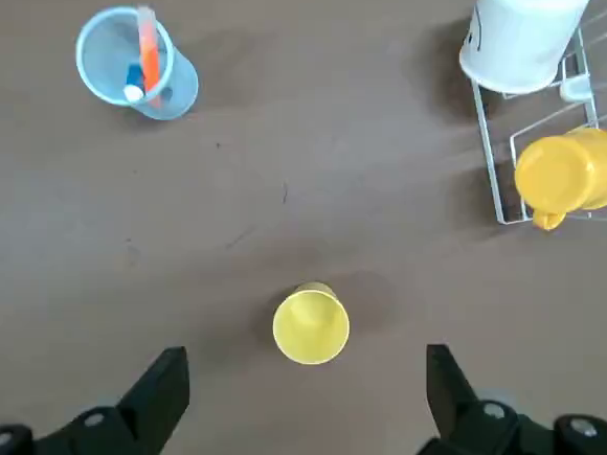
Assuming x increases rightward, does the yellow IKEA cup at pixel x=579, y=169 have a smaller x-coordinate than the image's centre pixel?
no
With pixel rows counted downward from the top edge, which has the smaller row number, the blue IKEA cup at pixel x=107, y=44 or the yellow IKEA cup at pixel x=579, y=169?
the blue IKEA cup
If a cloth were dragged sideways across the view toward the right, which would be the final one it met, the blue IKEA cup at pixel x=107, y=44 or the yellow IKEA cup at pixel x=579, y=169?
the yellow IKEA cup
